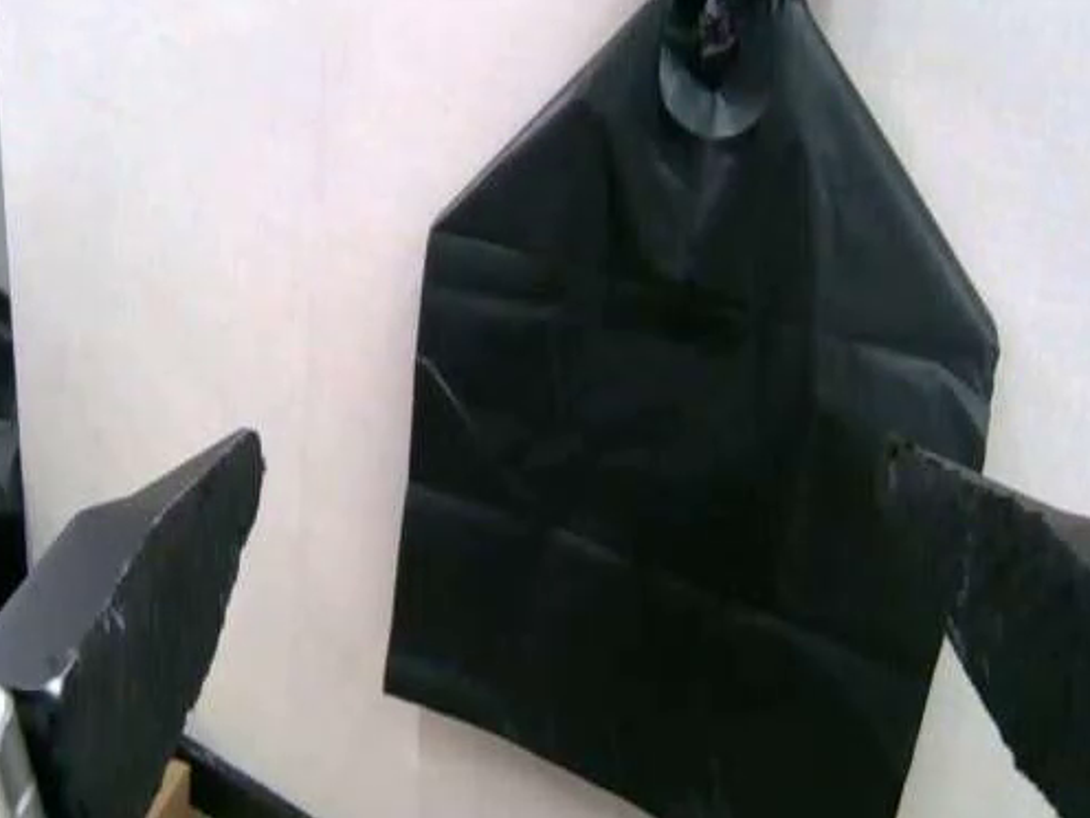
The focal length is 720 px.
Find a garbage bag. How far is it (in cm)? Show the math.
Position in the image: (699, 297)
Opposite edges: (420, 318), (983, 447)
Size in the image = √((983 - 420)² + (447 - 318)²) = 578 px
True size ≈ 30.7 cm
Distance = focal length × true size / size in the image = 720 × 30.7 / 578 = 38.2 cm
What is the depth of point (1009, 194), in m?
0.330
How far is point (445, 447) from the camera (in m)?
0.457
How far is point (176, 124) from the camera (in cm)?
53.5
